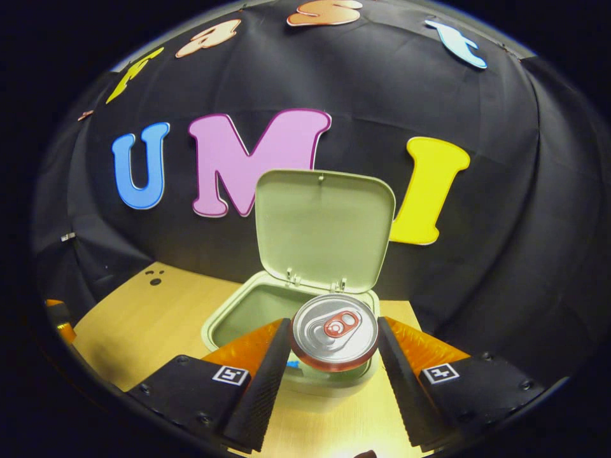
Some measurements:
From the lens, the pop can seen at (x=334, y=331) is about 0.112 m away.
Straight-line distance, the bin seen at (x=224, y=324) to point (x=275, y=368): 0.180 m.
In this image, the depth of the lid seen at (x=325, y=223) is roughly 0.263 m.
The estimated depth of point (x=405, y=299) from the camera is 0.570 m.
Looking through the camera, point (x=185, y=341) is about 0.389 m away.
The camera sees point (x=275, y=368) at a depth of 0.084 m.
